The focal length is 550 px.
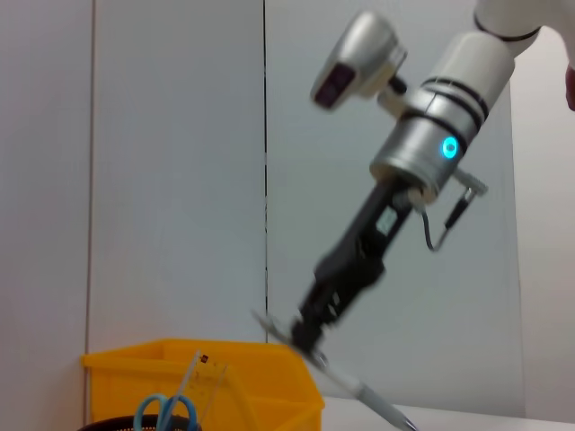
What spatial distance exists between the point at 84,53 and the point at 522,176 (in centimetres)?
156.6

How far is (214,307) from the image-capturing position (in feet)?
2.625

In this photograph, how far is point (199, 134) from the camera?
0.781 meters

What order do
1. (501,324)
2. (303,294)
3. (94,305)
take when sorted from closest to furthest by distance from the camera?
(94,305)
(501,324)
(303,294)

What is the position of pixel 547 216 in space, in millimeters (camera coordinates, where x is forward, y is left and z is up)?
(1783, -859, 2)

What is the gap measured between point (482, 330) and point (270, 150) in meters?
0.446

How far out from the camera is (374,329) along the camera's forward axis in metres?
0.868

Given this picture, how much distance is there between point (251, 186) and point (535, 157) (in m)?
1.256

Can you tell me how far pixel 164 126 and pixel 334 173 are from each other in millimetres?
313

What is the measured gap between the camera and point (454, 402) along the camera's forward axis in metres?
0.815

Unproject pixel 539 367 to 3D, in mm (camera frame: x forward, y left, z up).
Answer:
(1744, -814, -475)

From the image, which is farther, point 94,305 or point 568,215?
point 568,215

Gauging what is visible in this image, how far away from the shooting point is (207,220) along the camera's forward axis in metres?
0.793

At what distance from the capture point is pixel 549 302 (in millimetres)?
1761

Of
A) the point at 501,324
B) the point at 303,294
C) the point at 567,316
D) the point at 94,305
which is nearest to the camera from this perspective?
the point at 94,305

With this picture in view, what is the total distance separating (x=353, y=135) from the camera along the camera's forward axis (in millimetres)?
898

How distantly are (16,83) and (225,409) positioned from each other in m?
0.359

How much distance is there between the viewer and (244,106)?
0.897 meters

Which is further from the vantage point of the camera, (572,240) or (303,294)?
(572,240)

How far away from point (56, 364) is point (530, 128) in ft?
5.536

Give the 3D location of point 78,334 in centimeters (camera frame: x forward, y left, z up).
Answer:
(57.1, 20.9, -12.1)

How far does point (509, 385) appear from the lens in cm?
78.8

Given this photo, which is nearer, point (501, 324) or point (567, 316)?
point (501, 324)
